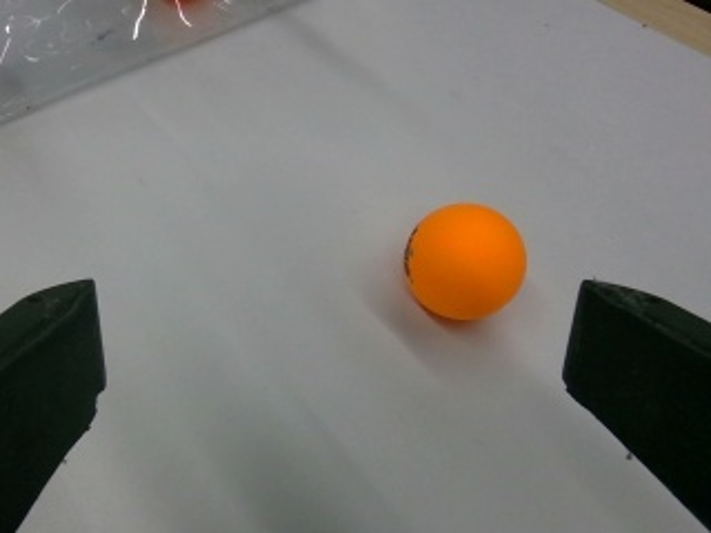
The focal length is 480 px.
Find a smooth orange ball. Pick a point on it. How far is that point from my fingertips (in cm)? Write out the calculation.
Where the fingertips would meet: pixel (330, 294), depth: about 11.2 cm
Smooth orange ball: pixel (465, 249), depth: about 15.0 cm
Forward = object depth - fingertip depth = 15.0 - 11.2 = 3.8 cm
Right of the fingertips: about 4.5 cm
Down from the fingertips: about -1.1 cm
Total distance = sqrt(forward^2 + right^2 + down^2) = sqrt(3.8^2 + 4.5^2 + (-1.1)^2) = 6.0 cm
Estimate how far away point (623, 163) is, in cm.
22.2
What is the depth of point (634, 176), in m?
0.22
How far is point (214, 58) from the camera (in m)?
0.25
